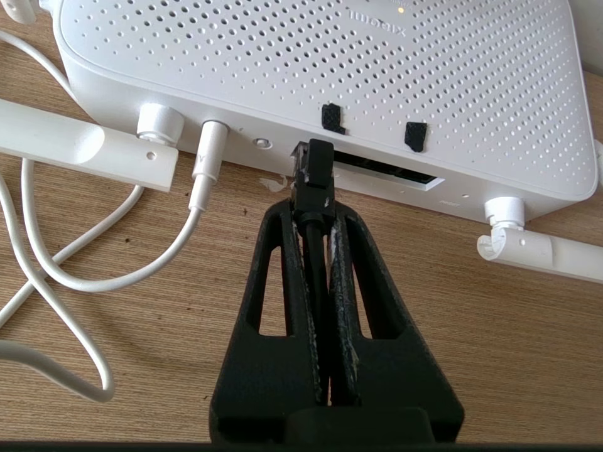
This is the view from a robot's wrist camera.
(1) Guess how far the router at <313, 56> is from the lens. Measure in cm. Roughly is fine.
Solution: 13 cm
(2) Depth of the spot at pixel <7, 407> from the viewer, in cm? Roughly is fine.
Solution: 11 cm
(3) Has the spot at pixel <581, 186> got more than 30 cm of space between it and the camera? Reply YES or NO.
Solution: NO
(4) Depth check: is the spot at pixel <329, 74> in front of the spot at pixel <419, 253> from the camera's point of view? Reply YES or NO.
Solution: YES
(5) depth of the spot at pixel <276, 119>
Measure in cm. Roughly is fine.
Solution: 12 cm
